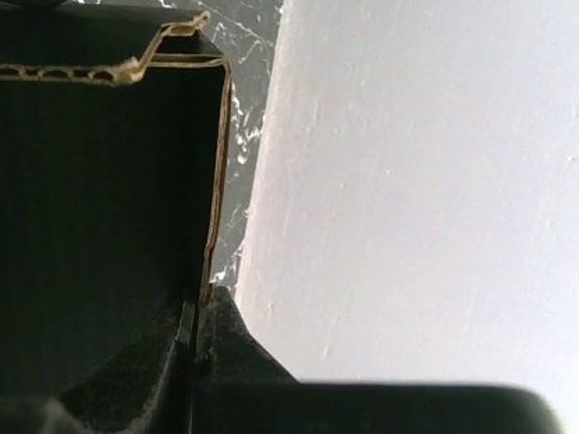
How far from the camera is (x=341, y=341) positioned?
64.3cm

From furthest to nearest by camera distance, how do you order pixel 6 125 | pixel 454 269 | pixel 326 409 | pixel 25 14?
pixel 454 269, pixel 6 125, pixel 25 14, pixel 326 409

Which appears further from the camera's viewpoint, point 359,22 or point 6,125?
point 359,22

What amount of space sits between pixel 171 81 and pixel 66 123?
0.083ft

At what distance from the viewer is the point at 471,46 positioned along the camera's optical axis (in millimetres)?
579

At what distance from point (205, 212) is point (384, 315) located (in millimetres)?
523

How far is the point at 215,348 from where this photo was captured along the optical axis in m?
0.098

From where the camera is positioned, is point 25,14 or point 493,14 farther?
point 493,14

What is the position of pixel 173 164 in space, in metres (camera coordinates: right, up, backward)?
(-0.026, 0.011, -0.132)

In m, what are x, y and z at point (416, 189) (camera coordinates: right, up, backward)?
(0.123, 0.026, -0.607)

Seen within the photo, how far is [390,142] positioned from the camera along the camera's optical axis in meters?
0.602

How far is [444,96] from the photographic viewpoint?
58.9cm

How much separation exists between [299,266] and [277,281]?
0.029m

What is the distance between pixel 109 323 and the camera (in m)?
0.150

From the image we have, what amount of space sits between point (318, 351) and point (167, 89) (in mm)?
554

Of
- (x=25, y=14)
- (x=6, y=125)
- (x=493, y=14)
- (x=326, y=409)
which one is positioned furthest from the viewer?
(x=493, y=14)

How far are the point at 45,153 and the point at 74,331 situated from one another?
49 millimetres

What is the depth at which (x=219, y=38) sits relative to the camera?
1.290 ft

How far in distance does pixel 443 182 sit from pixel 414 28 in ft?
0.489

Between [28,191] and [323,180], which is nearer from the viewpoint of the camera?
[28,191]

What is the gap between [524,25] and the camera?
57.1 centimetres

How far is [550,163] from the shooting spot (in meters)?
0.587

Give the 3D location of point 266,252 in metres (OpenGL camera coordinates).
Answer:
(-0.025, -0.037, -0.636)
